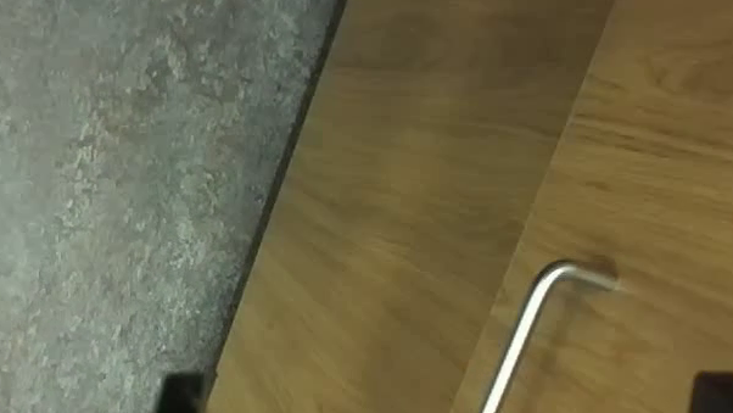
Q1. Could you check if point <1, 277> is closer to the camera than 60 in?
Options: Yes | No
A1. Yes

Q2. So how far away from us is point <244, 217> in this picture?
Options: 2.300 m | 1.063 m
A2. 1.063 m

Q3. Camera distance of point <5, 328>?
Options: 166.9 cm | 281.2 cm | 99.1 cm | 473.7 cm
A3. 99.1 cm

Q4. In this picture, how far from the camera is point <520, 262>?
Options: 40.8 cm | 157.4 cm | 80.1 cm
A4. 40.8 cm

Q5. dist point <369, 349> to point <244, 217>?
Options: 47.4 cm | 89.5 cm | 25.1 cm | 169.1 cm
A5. 47.4 cm

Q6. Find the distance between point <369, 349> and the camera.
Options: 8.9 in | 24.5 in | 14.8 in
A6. 24.5 in

